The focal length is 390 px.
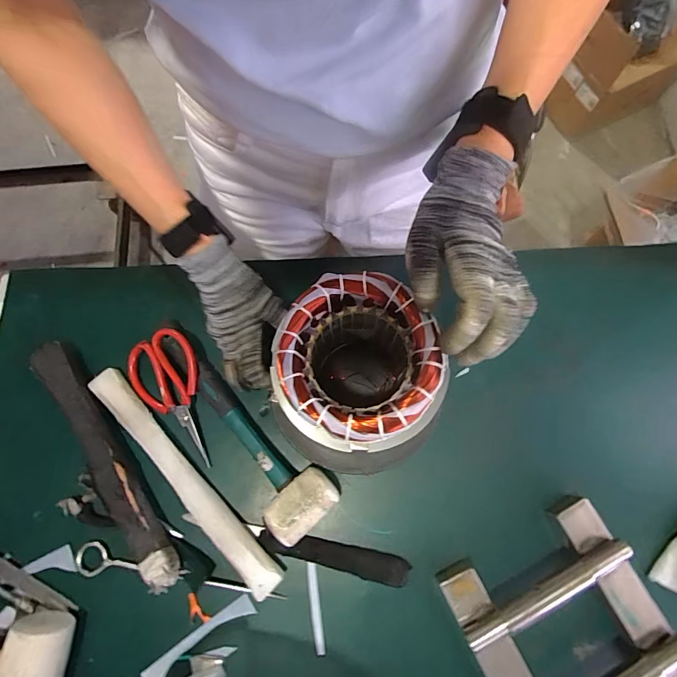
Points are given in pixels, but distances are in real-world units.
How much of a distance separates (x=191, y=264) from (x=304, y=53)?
20.7 centimetres

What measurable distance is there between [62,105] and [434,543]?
0.522m

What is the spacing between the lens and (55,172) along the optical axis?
107.9cm

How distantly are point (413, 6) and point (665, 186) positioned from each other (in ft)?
3.252

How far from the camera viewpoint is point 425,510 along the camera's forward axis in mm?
437

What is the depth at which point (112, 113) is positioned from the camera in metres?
0.313

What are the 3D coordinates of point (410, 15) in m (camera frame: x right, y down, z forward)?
(0.047, -0.210, 0.255)

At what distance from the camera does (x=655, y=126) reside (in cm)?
131.6

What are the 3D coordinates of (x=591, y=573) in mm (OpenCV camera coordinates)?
(238, 221, 367)

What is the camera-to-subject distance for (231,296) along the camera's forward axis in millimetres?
387

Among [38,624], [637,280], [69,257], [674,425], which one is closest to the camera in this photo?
[38,624]

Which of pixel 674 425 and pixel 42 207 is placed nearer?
pixel 674 425

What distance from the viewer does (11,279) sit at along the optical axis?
1.615 feet

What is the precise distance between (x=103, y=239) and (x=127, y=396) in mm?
1125

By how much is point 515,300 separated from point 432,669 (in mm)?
372

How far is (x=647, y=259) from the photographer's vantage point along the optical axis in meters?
0.510

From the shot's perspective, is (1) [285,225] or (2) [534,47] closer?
(2) [534,47]

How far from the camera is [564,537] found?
0.411 m

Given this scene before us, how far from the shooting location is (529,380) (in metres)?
0.477

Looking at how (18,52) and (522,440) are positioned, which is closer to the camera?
(18,52)

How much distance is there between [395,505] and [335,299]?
0.844 feet

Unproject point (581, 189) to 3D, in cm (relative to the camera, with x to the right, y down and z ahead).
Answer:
(81.0, -49.9, 130.8)

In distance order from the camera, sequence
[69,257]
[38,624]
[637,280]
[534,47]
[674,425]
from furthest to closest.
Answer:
[69,257]
[637,280]
[674,425]
[38,624]
[534,47]
